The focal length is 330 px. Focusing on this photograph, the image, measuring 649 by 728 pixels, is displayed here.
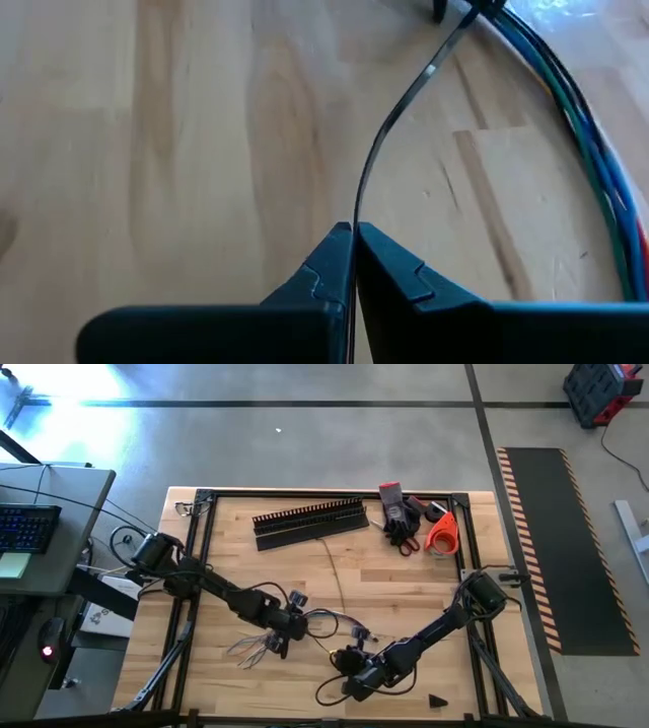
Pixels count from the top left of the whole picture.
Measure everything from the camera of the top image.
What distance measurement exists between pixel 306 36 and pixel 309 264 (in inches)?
4.78

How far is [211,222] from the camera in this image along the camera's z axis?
115mm

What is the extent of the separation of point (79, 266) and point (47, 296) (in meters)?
0.01

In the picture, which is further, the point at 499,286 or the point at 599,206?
the point at 599,206

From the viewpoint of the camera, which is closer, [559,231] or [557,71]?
[559,231]

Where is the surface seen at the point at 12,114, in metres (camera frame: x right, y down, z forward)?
(-0.114, -0.025, 0.118)

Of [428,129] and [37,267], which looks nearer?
[37,267]

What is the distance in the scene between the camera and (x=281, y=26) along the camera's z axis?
0.512 ft

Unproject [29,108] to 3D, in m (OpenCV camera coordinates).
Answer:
(-0.109, -0.028, 0.120)

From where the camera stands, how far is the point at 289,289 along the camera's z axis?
0.06 metres

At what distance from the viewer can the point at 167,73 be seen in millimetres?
136

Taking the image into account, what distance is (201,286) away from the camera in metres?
0.11

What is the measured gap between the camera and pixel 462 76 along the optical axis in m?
0.16

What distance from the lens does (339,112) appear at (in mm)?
142

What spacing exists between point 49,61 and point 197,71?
0.06 meters

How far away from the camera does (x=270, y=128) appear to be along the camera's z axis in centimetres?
13.3

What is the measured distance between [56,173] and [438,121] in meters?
0.15

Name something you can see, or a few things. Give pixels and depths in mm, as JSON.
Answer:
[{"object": "black ziptie", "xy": [388, 126], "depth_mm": 143}]
